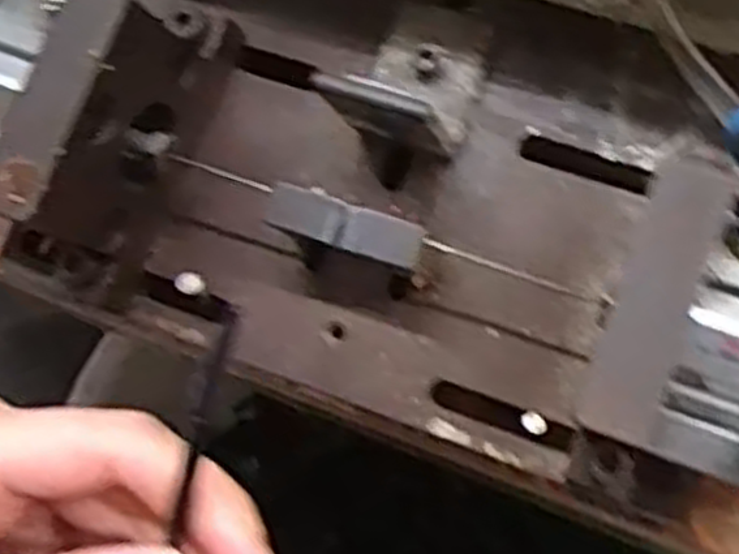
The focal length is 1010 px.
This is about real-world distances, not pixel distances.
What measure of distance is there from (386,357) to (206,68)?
11.2 centimetres

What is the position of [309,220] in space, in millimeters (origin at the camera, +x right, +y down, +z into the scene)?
(-18, -17, 307)

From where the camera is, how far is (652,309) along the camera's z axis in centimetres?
23.9

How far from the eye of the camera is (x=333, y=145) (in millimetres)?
339

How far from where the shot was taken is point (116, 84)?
11.82 inches

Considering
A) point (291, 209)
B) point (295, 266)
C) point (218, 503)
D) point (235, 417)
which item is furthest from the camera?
point (235, 417)

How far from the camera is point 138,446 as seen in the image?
0.694 feet

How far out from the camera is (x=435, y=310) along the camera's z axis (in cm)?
32.4

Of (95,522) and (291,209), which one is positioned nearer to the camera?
(95,522)

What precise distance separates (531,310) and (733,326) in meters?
0.087

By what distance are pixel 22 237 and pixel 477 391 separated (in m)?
0.173

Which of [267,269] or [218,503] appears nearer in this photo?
[218,503]

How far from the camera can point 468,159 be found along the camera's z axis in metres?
0.326

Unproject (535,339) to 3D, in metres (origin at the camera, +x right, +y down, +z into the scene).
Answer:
(0.052, 0.020, 0.313)

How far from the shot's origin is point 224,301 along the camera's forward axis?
1.127 ft

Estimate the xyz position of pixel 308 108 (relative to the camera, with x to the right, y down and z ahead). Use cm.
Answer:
(-2.0, -5.7, 34.6)

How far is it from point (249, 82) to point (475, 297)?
0.357ft

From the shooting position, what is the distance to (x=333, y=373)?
1.087 feet

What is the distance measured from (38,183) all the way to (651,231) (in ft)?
0.547

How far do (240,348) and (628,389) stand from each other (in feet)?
0.481

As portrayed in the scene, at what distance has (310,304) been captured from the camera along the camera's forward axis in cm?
33.5

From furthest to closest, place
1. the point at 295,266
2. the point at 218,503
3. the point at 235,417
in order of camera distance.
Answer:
the point at 235,417 > the point at 295,266 > the point at 218,503
